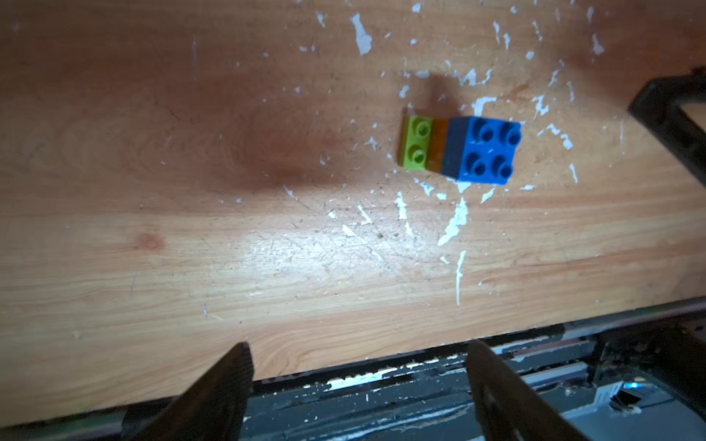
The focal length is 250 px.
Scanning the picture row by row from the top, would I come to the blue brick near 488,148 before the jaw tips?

Yes.

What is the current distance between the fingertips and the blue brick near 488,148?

Approximately 113 millimetres.

